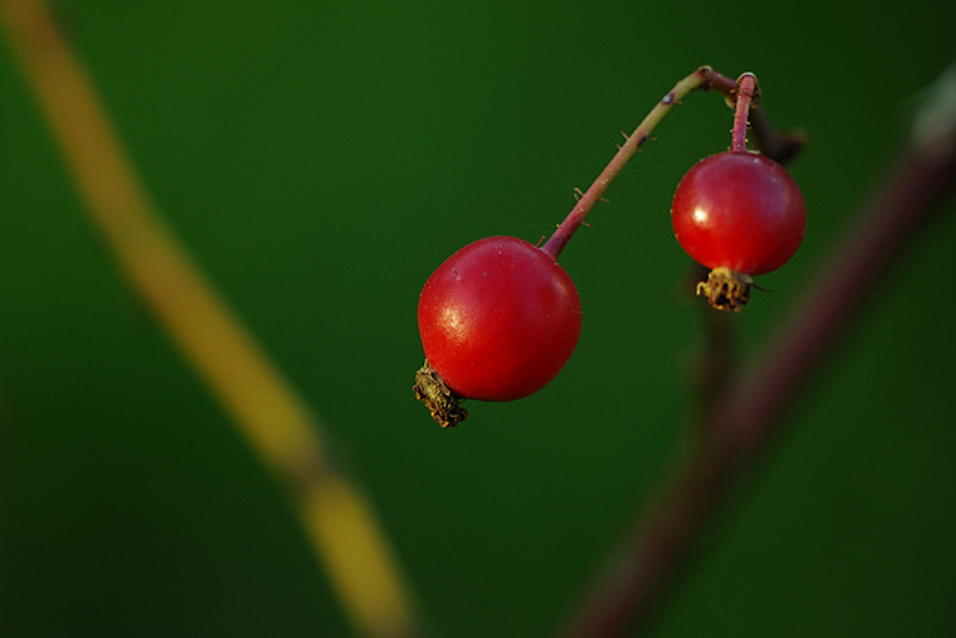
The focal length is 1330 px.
Please give distance of the red fruit at 499,320 from the berry stem at 632,148. Use a full sentence.
Answer: The real-world distance between the red fruit at 499,320 and the berry stem at 632,148 is approximately 14 mm.
Estimate the camera's range to the brown calyx remnant at 438,398. Use a full sentence.
Answer: The brown calyx remnant at 438,398 lies at roughly 85 mm from the camera.
How far are point 562,324 and the brown calyx remnant at 438,398 from each other? Use a full sentence.
Answer: Taking depth into account, point 562,324 and the brown calyx remnant at 438,398 are 9 mm apart.
